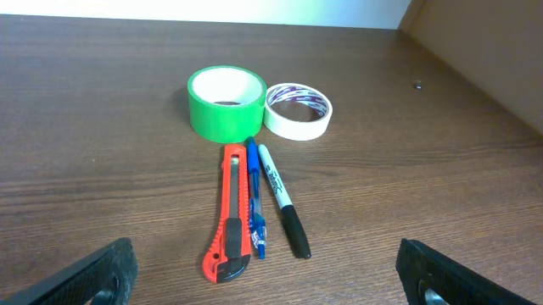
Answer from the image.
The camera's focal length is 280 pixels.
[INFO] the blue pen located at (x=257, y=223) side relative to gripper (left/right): left
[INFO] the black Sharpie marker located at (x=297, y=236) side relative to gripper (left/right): right
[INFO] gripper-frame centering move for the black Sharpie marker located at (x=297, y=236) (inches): 0.9 right, then 3.7 down
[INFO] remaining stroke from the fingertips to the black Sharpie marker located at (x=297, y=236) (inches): 4.4
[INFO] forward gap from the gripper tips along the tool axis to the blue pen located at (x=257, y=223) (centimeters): 12.1
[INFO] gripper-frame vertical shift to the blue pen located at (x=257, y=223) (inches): 3.4 down
